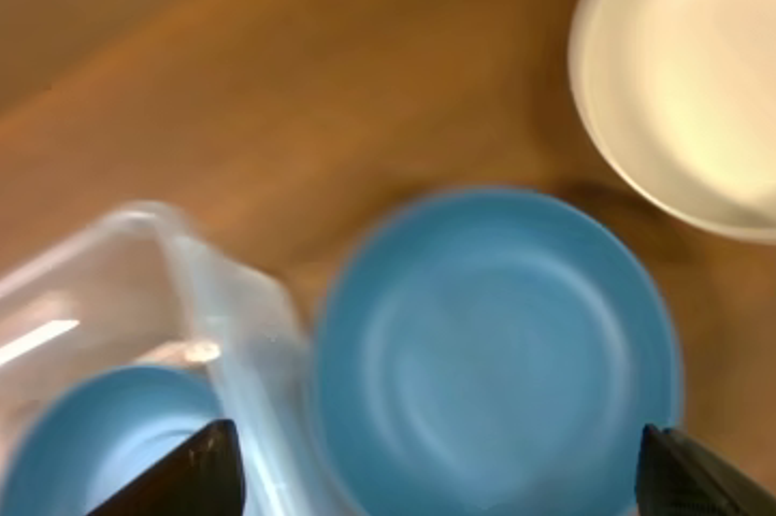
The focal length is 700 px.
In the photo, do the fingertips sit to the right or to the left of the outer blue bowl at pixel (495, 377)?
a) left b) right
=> a
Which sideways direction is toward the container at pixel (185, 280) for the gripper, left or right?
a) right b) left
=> b
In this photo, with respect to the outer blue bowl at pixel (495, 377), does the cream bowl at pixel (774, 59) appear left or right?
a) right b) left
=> a
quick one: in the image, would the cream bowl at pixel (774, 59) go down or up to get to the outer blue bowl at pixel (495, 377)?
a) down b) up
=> a
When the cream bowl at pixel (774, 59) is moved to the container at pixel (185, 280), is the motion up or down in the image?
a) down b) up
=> a
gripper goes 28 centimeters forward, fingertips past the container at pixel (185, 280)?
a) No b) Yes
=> b
